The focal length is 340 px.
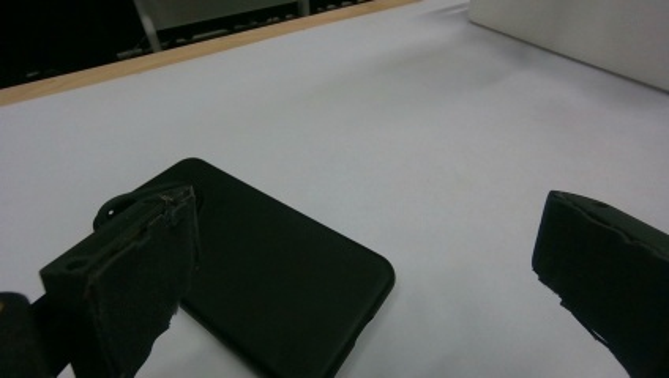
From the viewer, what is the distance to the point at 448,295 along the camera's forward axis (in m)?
0.168

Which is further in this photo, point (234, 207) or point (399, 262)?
point (234, 207)

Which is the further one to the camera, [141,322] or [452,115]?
[452,115]

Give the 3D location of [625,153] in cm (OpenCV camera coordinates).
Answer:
(21.4, -2.6, 24.7)

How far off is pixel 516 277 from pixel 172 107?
286 mm

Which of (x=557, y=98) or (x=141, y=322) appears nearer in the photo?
(x=141, y=322)

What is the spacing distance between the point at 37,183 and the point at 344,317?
224 mm

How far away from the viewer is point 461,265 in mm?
180

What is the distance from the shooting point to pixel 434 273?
0.580ft

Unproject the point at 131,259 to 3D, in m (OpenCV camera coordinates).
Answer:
(-0.036, 0.013, 0.061)

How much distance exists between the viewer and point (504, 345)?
0.150 meters

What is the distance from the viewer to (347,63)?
1.160 feet

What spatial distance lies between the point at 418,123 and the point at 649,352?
0.227 metres

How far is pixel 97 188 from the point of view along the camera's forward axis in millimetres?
222

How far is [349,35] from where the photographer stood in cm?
41.0

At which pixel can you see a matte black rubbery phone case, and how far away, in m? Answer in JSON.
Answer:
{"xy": [276, 284], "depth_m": 0.163}

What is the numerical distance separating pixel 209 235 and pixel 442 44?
1.113ft

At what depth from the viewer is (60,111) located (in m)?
0.291
